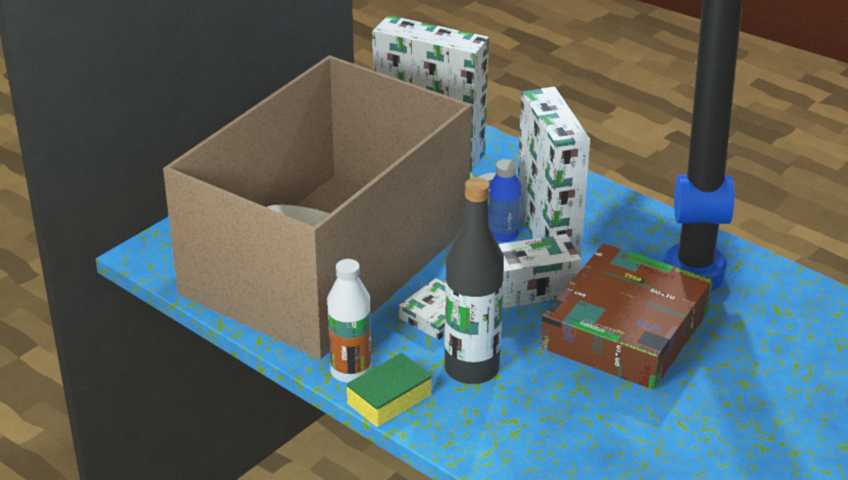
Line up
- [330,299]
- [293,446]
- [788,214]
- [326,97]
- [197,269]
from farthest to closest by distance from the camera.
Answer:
1. [788,214]
2. [293,446]
3. [326,97]
4. [197,269]
5. [330,299]

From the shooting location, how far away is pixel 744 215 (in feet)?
12.365

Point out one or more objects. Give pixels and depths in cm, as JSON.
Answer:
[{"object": "bottle", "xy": [504, 202], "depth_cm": 230.0}]

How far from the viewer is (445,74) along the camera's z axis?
2.416 m

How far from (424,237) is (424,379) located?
11.61 inches

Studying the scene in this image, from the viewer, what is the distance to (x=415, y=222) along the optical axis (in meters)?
2.219

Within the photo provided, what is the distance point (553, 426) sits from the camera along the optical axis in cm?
201.3

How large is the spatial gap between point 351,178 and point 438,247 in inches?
9.19

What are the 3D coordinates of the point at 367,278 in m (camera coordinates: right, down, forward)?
(-0.079, 0.054, 2.153)

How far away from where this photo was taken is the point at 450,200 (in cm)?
229.0

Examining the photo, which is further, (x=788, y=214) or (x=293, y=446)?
(x=788, y=214)

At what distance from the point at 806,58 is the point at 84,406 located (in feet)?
8.485

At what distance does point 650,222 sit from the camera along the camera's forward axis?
2386 millimetres

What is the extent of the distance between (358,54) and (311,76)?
210.1 centimetres

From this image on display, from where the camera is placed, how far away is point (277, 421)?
3.060m

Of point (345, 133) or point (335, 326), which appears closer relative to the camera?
point (335, 326)

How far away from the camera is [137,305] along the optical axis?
2598 mm

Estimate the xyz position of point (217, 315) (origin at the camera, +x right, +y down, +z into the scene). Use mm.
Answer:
(-295, 108, 2196)
